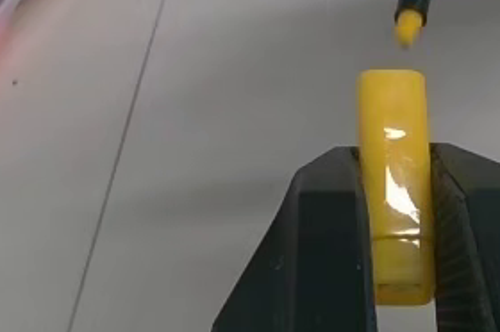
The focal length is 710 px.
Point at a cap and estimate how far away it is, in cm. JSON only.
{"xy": [397, 166], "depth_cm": 9.3}
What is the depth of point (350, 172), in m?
0.088
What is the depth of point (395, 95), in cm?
9.7
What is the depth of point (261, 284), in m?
0.071
